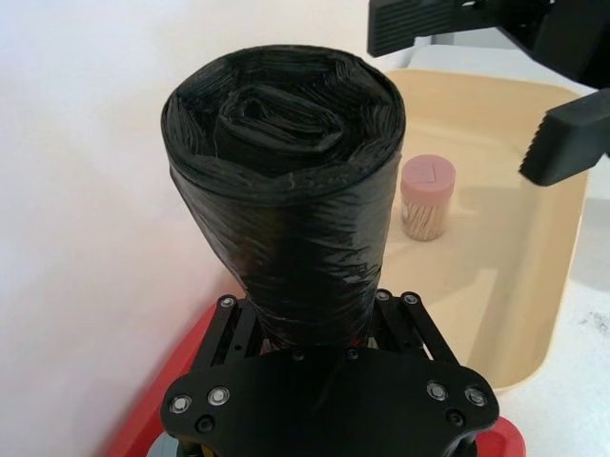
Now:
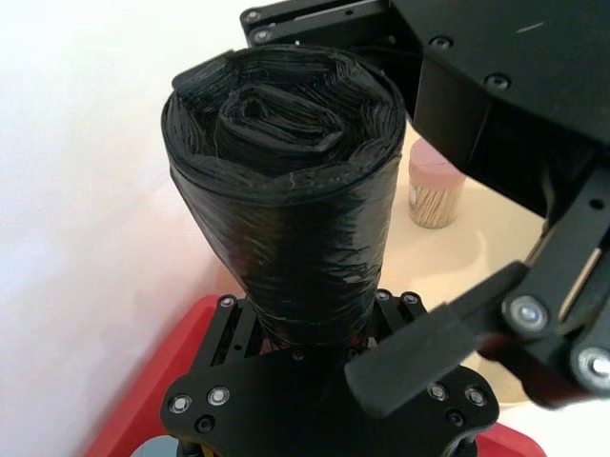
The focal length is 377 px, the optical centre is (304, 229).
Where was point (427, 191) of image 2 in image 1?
[417, 207]
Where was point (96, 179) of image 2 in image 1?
[131, 199]
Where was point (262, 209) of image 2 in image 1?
on the gripper
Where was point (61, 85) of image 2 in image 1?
[107, 122]
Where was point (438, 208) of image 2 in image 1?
[429, 222]
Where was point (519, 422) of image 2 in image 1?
[505, 412]
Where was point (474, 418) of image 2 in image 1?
on the gripper
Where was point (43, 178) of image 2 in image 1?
[91, 199]
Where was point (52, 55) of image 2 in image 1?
[102, 98]
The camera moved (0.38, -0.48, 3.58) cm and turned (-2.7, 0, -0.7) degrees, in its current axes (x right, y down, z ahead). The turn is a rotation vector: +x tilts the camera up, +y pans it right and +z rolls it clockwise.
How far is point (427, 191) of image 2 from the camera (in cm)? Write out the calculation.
In image 1: (417, 207)
Lens distortion: small
With the camera's turn undone = (417, 207) rotated by (2.7, 0, 0.7) degrees = (418, 191)
Shift in x = 418 - 427 = -9 px, too small to triangulate
Estimated depth ≈ 31.3 cm
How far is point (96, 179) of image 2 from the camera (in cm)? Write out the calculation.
In image 1: (131, 199)
Lens distortion: small
With the camera's turn undone = (131, 199) rotated by (2.7, 0, 0.7) degrees = (131, 179)
Shift in x = 131 - 96 = 35 px
Pixels from centre = 131 - 304 = -173 px
Depth = (focal length * move right - pixels from centre * move ahead) / shift = (377 * 0.38 - (-173) * 3.58) / 35 = (143.26 - (-619.34)) / 35 = 762.6 / 35 = 21.8 cm
